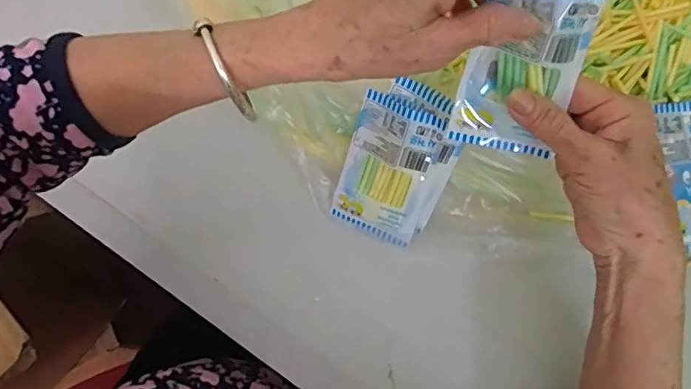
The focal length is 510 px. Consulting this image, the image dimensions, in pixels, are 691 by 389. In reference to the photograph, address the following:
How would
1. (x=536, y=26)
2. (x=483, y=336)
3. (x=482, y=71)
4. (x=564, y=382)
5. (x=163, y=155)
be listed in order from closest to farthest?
(x=536, y=26)
(x=482, y=71)
(x=564, y=382)
(x=483, y=336)
(x=163, y=155)

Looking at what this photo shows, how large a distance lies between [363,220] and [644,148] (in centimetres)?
19.7

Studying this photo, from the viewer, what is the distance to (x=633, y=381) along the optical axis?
0.853 ft

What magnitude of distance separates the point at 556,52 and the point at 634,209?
0.091 meters

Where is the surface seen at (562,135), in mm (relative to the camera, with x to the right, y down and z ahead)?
(117, -32, 266)

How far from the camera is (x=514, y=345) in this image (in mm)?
357

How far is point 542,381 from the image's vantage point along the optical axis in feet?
1.123

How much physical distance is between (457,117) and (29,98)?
0.224 m

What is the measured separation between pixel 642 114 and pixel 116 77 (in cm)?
27.1

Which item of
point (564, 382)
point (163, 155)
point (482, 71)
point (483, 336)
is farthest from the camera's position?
point (163, 155)

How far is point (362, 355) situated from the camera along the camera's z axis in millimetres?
389

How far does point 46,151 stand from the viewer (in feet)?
0.926

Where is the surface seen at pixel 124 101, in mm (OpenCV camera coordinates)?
(-109, -47, 264)

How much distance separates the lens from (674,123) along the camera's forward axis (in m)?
0.349

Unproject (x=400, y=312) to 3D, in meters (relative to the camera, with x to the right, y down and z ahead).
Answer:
(0.043, 0.089, 0.393)

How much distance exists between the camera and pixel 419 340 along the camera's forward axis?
0.383 meters

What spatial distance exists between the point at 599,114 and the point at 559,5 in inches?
2.58

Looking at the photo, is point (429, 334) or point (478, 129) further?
point (429, 334)

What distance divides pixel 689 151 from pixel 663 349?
0.164m

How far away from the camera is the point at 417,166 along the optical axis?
13.92 inches

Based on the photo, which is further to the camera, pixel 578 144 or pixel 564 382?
pixel 564 382

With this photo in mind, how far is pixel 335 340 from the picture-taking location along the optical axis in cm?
39.5

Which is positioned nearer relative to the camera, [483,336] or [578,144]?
[578,144]
